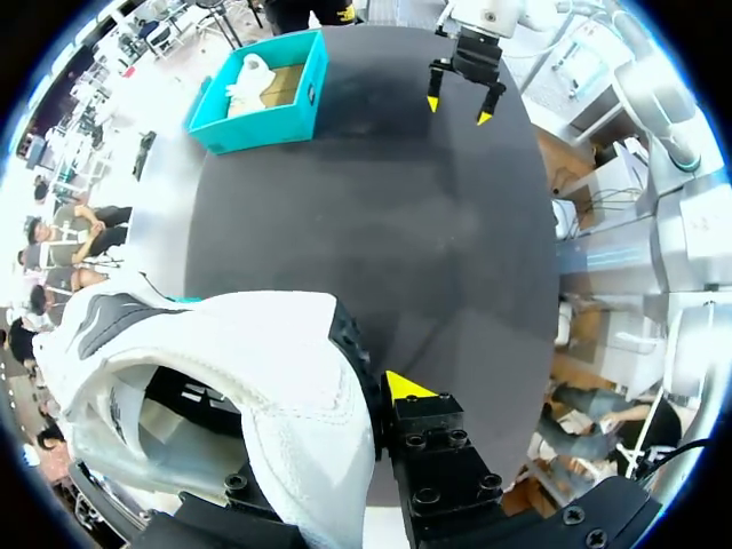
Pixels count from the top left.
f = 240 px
What's the depth to the spot at (318, 208)?
A: 750 mm
B: 510 mm
Answer: B
What's the depth to the spot at (476, 96)?
A: 1120 mm
B: 511 mm
Answer: B
What's the depth to the spot at (491, 295)?
A: 487 mm
B: 306 mm
C: 192 mm
Answer: A
What's the depth to the spot at (174, 271)?
A: 1018 mm
B: 1450 mm
Answer: A
What's the depth to the spot at (396, 93)?
A: 1084 mm
B: 520 mm
C: 2261 mm
D: 4717 mm
Answer: B
What's the depth to the spot at (305, 149)?
A: 331 mm
B: 813 mm
C: 519 mm
Answer: C
Distance of the spot at (511, 288) from the lens?
A: 486 mm
B: 258 mm
Answer: A
